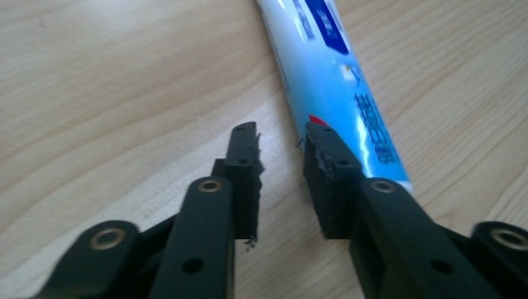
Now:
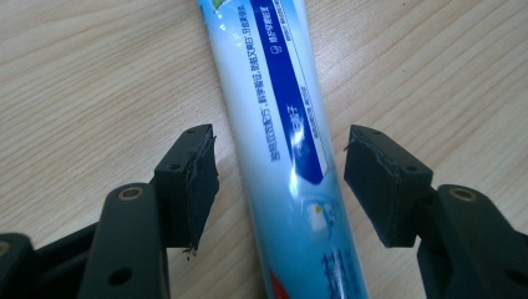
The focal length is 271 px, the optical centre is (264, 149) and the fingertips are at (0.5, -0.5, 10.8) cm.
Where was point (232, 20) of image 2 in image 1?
out of view
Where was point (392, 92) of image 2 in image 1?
[393, 34]
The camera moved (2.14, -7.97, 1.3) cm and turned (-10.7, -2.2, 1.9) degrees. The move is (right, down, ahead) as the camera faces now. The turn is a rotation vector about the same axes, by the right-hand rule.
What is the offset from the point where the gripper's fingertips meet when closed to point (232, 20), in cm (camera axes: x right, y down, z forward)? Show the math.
Match in image 1: out of view, so can't triangulate
Estimated depth ≈ 12.0 cm
Right of the camera = (x − centre x) × depth ÷ focal length = (232 − 264) × 12.0 ÷ 271 = -1.4 cm
Down from the camera = (y − centre y) × depth ÷ focal length = (20 − 149) × 12.0 ÷ 271 = -5.7 cm
Offset = (right, down, depth) − fingertips = (-1.4, -5.7, 12.0) − (0.5, -0.5, 10.8) = (-1.9, -5.2, 1.2) cm
Would the fingertips close on that exact spot? no
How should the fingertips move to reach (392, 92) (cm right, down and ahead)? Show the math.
Match in image 1: (393, 34)
Lens distortion: small
Corrected for the turn = (393, 34) rotated by (10.7, 2.2, -1.9) degrees = (416, -40)
Parallax in y = -40 − 92 = -132 px
Pixels from centre = -40 − 149 = -189 px
Depth = (focal length × move down − pixels from centre × move ahead) ÷ parallax = (271 × (-7.97) − (-189) × 1.3) ÷ (-132) = (-2159.87 − (-245.7)) ÷ (-132) = -1914.17 ÷ (-132) = 14.5 cm
Right of the camera = (x − centre x) × depth ÷ focal length = (392 − 264) × 14.5 ÷ 271 = 6.8 cm
Down from the camera = (y − centre y) × depth ÷ focal length = (92 − 149) × 14.5 ÷ 271 = -3.0 cm
Offset = (right, down, depth) − fingertips = (6.8, -3.0, 14.5) − (0.5, -0.5, 10.8) = (6.3, -2.5, 3.7) cm
Would the fingertips close on that exact spot? no
